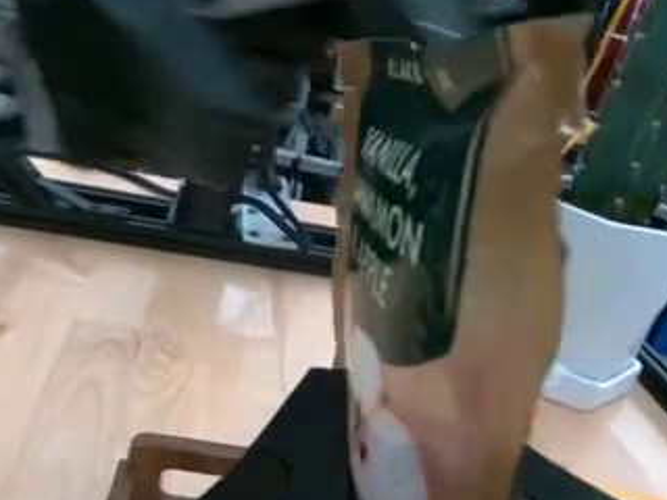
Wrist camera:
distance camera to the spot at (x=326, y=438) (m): 0.08
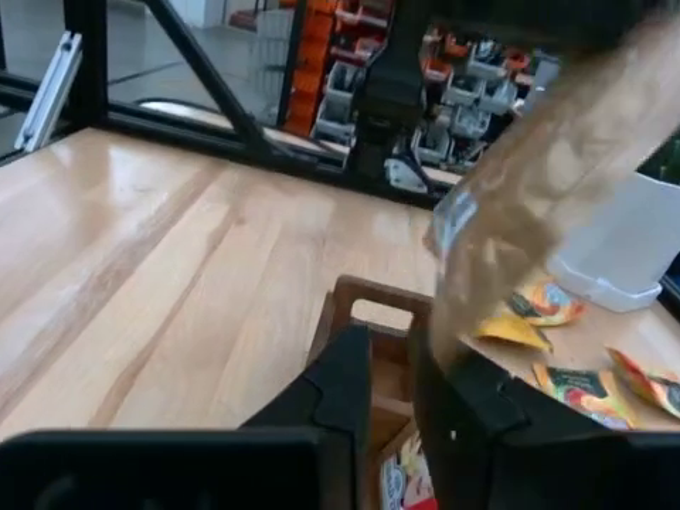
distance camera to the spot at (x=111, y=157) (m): 0.53
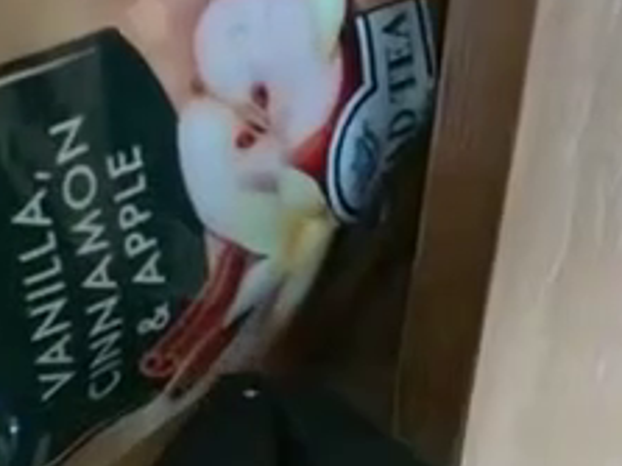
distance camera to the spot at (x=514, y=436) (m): 0.15
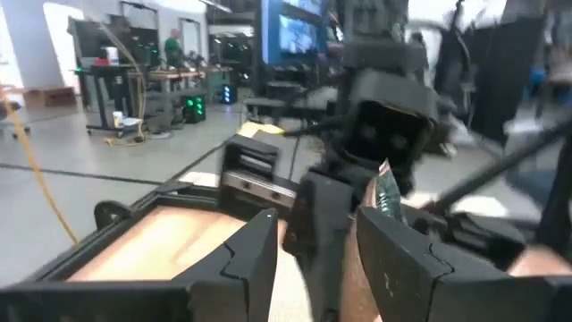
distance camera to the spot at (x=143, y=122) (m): 4.32
